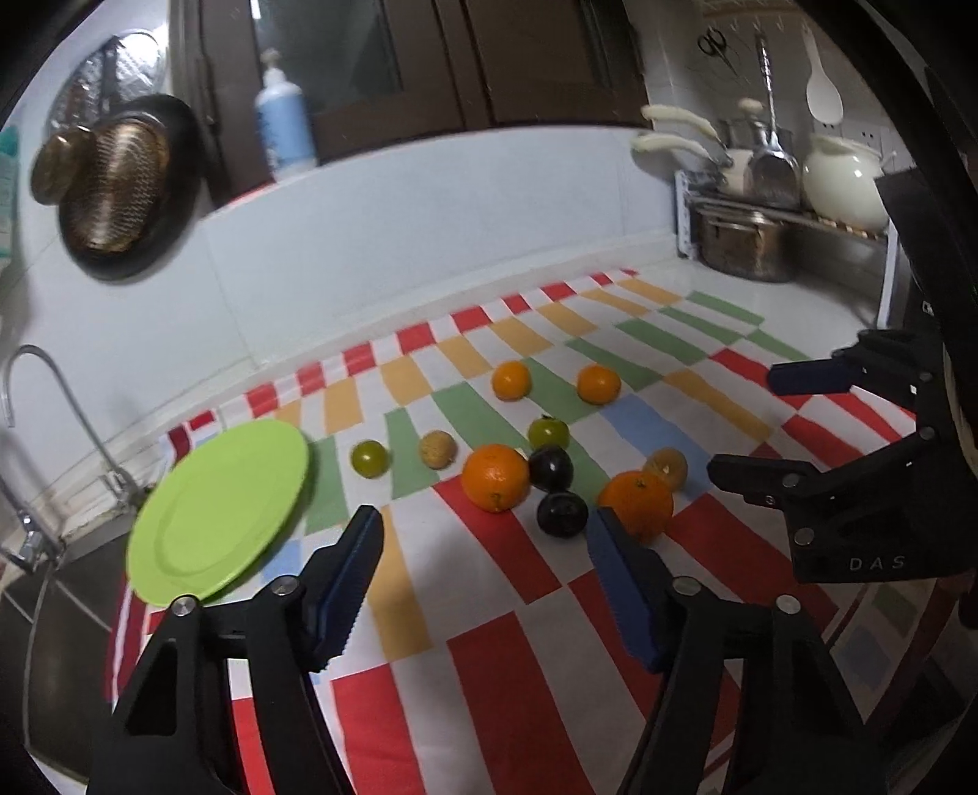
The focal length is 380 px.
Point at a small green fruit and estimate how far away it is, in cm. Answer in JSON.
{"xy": [370, 459], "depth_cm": 26.3}
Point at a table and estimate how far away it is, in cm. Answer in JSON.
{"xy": [507, 660], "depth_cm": 15.0}
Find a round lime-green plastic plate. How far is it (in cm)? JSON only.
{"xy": [217, 520], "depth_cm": 25.2}
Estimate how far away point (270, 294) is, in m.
0.379
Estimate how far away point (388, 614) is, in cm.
17.9
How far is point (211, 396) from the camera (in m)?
0.383
